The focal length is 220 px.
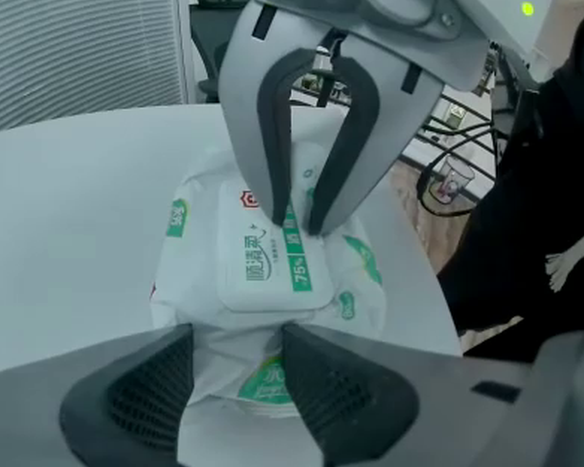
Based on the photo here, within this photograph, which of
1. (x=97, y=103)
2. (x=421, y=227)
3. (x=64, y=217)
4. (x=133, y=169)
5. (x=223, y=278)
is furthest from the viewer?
(x=421, y=227)

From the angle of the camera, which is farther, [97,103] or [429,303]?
[97,103]

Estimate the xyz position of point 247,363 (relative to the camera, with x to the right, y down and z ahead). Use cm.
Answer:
(-2.2, 7.3, 11.6)

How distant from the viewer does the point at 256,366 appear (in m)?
0.118

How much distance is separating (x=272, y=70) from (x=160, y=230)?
0.144 meters

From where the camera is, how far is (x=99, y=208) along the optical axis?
15.9cm

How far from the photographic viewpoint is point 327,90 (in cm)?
96.0

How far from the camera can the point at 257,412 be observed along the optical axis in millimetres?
118

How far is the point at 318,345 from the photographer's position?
0.083 meters

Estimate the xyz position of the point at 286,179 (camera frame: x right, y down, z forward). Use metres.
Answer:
(-0.003, -0.030, 0.126)

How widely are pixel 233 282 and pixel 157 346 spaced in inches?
2.43

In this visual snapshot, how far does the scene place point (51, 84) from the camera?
375 millimetres

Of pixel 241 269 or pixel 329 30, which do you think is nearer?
pixel 329 30

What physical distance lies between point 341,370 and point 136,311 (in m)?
0.130

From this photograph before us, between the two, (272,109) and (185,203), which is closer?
(272,109)

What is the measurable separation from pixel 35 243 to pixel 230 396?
21.0 centimetres

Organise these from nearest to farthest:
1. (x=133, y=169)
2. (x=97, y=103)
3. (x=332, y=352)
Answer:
(x=332, y=352) < (x=133, y=169) < (x=97, y=103)

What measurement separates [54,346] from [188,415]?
0.333 feet

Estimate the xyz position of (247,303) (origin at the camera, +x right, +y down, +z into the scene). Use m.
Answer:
(-0.024, 0.040, 0.123)

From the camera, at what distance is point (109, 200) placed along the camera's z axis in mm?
167

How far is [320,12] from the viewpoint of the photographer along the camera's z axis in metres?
0.072

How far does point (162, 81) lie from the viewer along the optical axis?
2.580ft

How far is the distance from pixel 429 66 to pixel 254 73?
0.079 m
